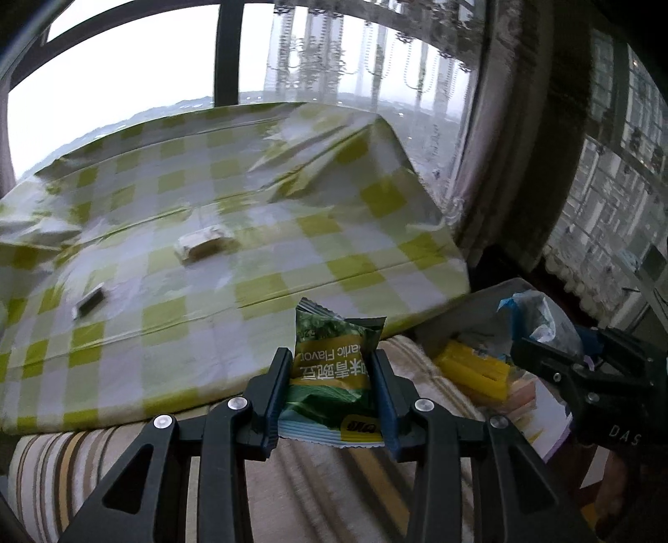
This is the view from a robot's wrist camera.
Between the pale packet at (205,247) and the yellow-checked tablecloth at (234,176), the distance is 21 centimetres.
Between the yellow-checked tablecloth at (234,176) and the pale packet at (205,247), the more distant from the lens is the yellow-checked tablecloth.
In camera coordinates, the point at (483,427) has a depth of 7 centimetres.
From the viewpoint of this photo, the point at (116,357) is 19 centimetres away.
